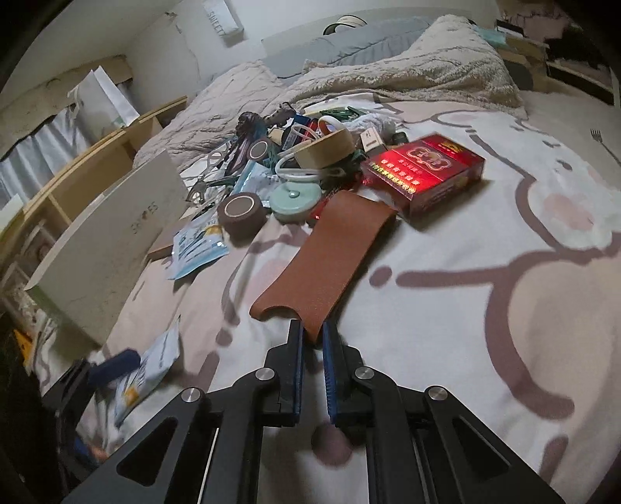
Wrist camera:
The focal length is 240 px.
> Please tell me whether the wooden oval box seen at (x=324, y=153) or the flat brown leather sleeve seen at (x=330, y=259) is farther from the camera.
wooden oval box
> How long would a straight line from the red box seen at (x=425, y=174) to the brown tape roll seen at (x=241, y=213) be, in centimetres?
15.3
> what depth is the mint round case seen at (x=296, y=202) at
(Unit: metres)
0.206
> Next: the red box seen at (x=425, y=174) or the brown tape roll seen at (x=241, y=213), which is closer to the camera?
red box
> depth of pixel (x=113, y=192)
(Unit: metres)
0.222
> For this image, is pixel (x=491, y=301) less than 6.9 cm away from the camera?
No.
